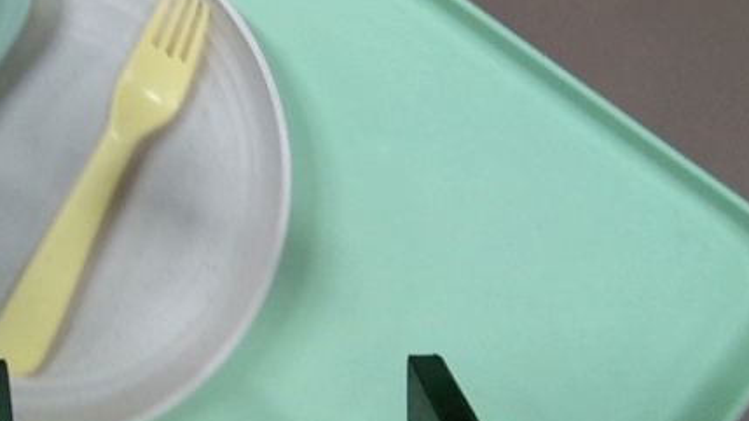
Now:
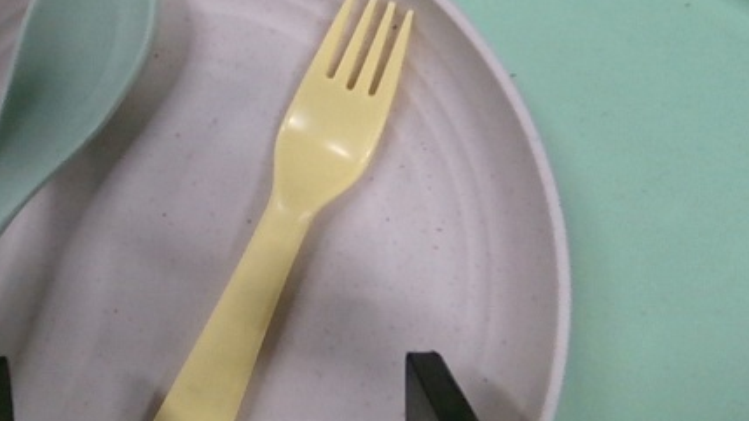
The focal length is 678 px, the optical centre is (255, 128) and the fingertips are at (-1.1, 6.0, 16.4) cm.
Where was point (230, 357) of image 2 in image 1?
[75, 238]
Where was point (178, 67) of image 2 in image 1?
[50, 31]
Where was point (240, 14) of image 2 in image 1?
out of view
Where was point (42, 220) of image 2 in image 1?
out of view
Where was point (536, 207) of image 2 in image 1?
[276, 139]
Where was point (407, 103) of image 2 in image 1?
[208, 67]
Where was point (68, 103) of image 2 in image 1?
out of view
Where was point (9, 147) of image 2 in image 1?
out of view
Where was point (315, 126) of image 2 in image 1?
[140, 80]
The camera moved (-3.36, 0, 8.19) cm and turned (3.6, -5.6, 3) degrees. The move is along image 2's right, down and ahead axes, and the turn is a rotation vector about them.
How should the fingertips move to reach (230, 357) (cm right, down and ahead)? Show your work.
Same point in image 1: (75, 238)
Lens distortion: small
Corrected for the turn = (75, 238) rotated by (-3.6, 5.6, -3) degrees = (150, 287)
Disparity in x = 150 - 230 = -80 px
Pixels from centre = 150 - 255 = -105 px
Depth = (focal length * move right - pixels from centre * move ahead) / disparity = (678 * (-3.36) - (-105) * 8.19) / (-80) = (-2278.08 - (-859.95)) / (-80) = -1418.13 / (-80) = 17.7 cm
Right of the camera = (x - centre x) * depth / focal length = (230 - 255) * 17.7 / 678 = -0.7 cm
Down from the camera = (y - centre y) * depth / focal length = (357 - 128) * 17.7 / 678 = 6.0 cm
Offset = (right, down, depth) - fingertips = (-0.7, 6.0, 17.7) - (-1.1, 6.0, 16.4) = (0.4, 0.0, 1.3) cm
Is that point where the fingertips would close? maybe
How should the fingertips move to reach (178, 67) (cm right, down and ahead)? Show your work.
Same point in image 1: (50, 31)
Lens distortion: small
Corrected for the turn = (50, 31) rotated by (-3.6, 5.6, -3) degrees = (118, 85)
Disparity in x = 118 - 178 = -60 px
Pixels from centre = 118 - 255 = -137 px
Depth = (focal length * move right - pixels from centre * move ahead) / disparity = (678 * (-3.36) - (-137) * 8.19) / (-60) = (-2278.08 - (-1122.03)) / (-60) = -1156.05 / (-60) = 19.3 cm
Right of the camera = (x - centre x) * depth / focal length = (178 - 255) * 19.3 / 678 = -2.2 cm
Down from the camera = (y - centre y) * depth / focal length = (67 - 128) * 19.3 / 678 = -1.7 cm
Offset = (right, down, depth) - fingertips = (-2.2, -1.7, 19.3) - (-1.1, 6.0, 16.4) = (-1.1, -7.7, 2.9) cm
Is that point where the fingertips would close? no
